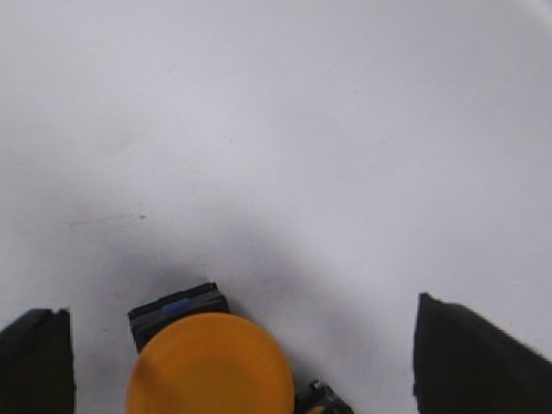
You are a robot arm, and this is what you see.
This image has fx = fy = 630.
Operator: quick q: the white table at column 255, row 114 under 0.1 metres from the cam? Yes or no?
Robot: no
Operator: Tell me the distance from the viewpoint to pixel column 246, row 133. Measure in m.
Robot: ~0.227 metres
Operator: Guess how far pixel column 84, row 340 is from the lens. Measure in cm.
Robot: ~21.0 centimetres
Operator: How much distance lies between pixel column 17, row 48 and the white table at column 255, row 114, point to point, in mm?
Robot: ~84 millimetres
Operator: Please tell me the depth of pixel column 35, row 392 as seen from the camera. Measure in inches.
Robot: ~3.8 inches
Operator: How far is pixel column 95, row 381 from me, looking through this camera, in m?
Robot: ~0.210 metres
